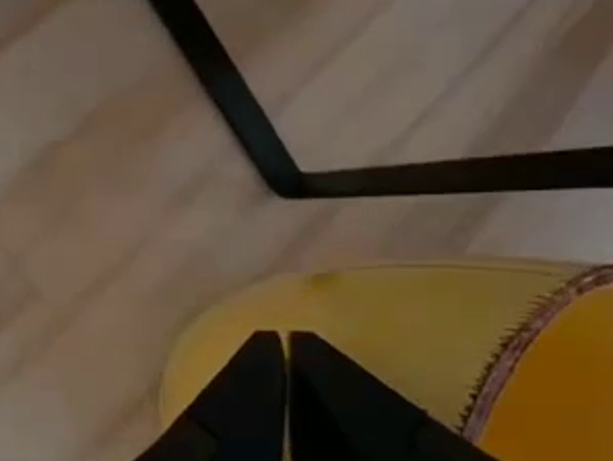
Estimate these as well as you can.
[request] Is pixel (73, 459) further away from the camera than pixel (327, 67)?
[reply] no
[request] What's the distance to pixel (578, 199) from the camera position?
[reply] 29.5 centimetres
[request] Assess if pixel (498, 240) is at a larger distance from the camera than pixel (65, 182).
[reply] yes
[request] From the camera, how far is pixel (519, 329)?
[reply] 10.4 centimetres
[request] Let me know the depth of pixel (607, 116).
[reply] 30.7 centimetres
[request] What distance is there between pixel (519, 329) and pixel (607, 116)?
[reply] 23.5 centimetres
